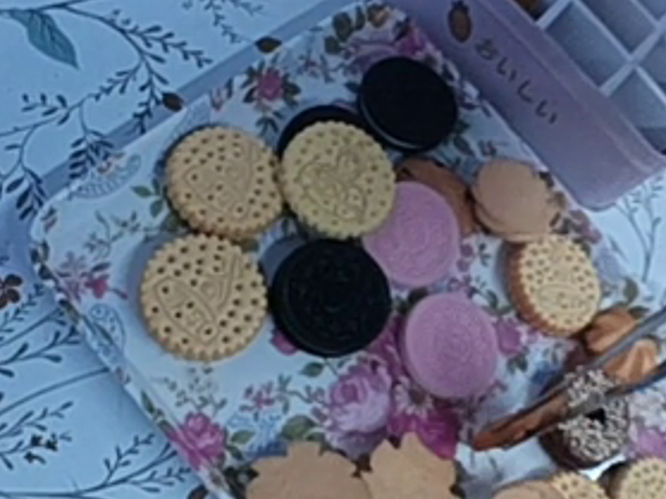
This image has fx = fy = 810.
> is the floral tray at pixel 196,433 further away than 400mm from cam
No.
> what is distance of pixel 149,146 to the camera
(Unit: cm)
About 30.7cm.
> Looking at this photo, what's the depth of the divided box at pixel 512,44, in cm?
About 35.8cm.
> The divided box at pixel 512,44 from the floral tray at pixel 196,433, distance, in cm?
About 21.8cm.
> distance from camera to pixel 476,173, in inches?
About 13.9in.
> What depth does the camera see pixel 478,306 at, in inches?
About 13.3in.
